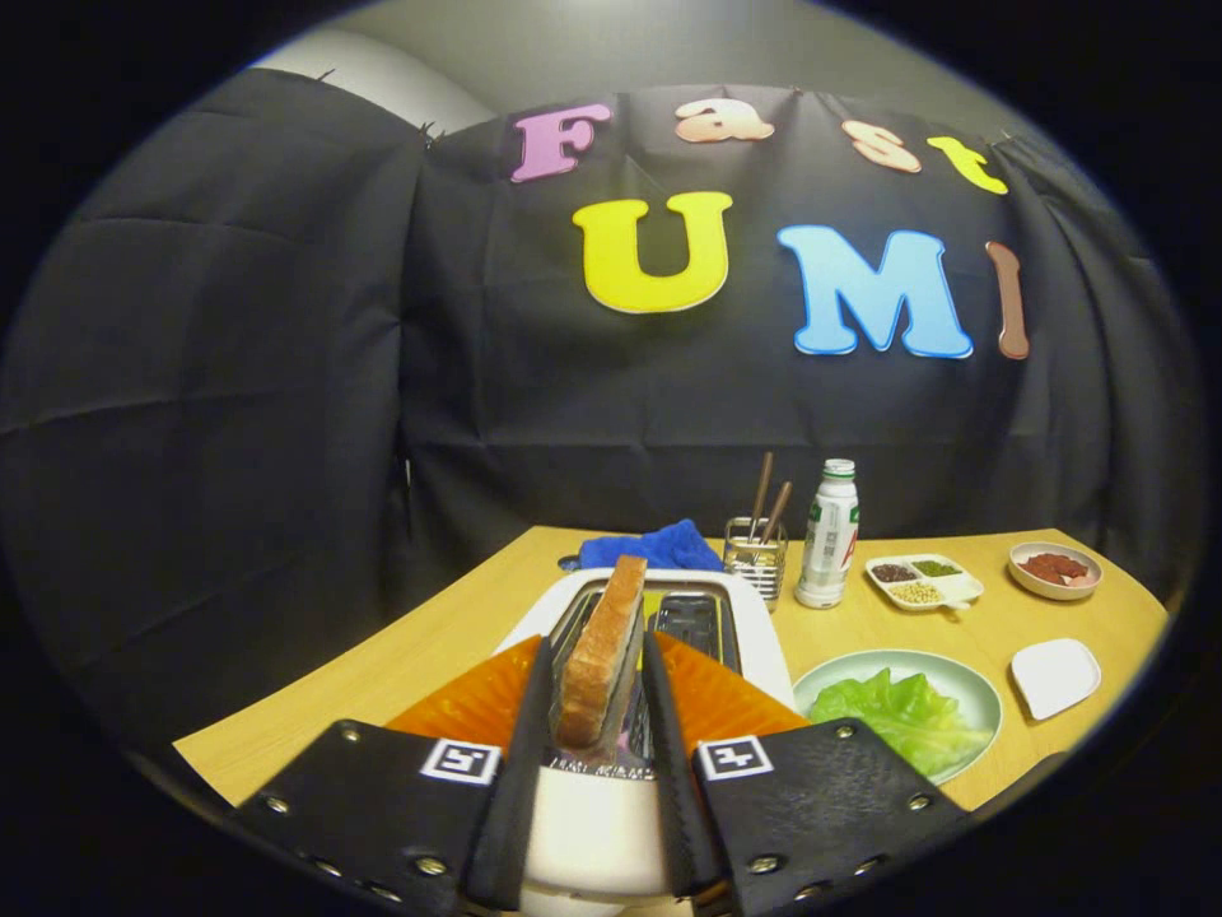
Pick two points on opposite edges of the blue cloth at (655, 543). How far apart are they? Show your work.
Real size ≈ 16.4 cm
Edges: (583, 542), (708, 545)
Size in pixels = √((708 − 583)² + (545 − 542)²) = 125 px
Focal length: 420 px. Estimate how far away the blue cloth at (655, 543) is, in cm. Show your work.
Depth = focal length × real size ÷ size in pixels = 420 × 16.4 ÷ 125 = 55.1 cm
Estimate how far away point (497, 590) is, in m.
0.549
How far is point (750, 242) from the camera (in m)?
0.633
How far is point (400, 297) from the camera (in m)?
0.862
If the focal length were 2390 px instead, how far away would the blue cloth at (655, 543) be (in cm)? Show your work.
Depth = focal length × real size ÷ size in pixels = 2390 × 16.4 ÷ 125 = 313.6 cm
